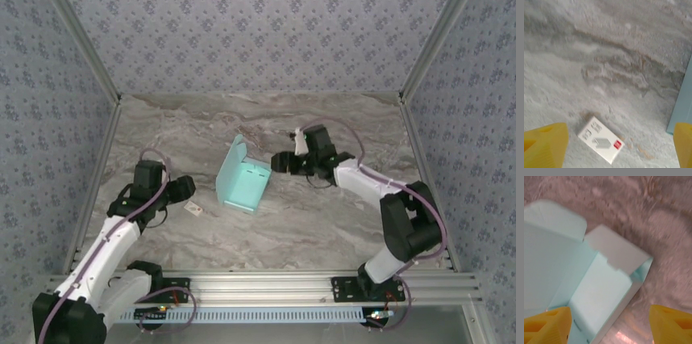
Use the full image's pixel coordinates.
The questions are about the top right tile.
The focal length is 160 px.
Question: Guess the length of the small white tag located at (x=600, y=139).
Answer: 5.4 cm.

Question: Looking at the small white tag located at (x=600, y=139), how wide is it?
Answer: 2.9 cm.

